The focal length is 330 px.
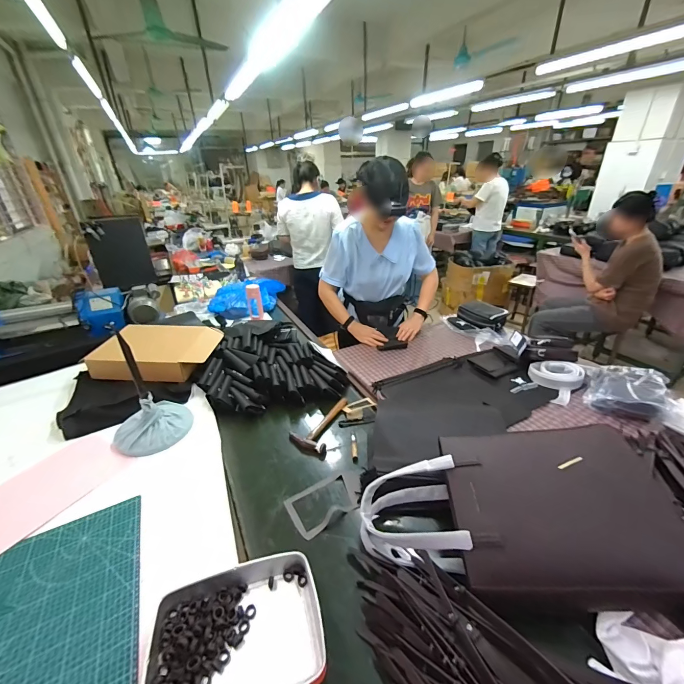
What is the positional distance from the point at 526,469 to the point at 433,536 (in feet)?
0.736

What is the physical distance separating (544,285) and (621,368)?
5.646 feet

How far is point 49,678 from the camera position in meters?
0.502

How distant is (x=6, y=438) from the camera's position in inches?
38.15

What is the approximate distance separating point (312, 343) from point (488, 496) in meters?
0.867

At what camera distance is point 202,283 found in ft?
7.048

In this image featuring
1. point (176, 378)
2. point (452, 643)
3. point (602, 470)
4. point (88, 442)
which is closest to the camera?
point (452, 643)

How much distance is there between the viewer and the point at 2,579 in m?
0.627

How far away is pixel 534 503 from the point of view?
0.611m

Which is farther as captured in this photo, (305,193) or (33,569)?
(305,193)

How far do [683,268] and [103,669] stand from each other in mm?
3002

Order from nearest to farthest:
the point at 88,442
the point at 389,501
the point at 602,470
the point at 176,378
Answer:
the point at 602,470 < the point at 389,501 < the point at 88,442 < the point at 176,378

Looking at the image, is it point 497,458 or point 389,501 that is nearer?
point 497,458

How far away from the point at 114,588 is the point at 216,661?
252 mm

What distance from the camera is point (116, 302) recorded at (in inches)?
57.32

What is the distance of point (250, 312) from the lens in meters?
1.670

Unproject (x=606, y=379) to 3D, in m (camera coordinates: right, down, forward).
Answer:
(0.800, 0.114, 0.990)

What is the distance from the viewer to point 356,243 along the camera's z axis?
1.343 meters

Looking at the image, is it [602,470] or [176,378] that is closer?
[602,470]

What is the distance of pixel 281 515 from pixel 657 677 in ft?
2.198

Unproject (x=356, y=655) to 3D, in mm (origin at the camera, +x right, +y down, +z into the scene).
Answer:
(23, 516, 539)

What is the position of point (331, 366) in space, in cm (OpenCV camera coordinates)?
(-4.0, 8.9, 120.1)

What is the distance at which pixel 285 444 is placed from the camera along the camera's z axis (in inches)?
38.30
